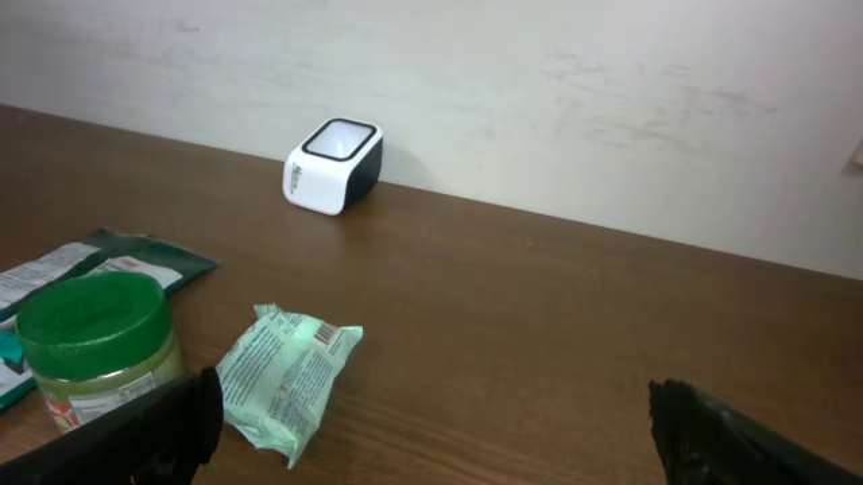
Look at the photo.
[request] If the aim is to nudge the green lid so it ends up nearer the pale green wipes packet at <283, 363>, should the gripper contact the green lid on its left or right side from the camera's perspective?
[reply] left
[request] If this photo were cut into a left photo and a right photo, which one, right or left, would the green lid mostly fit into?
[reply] left
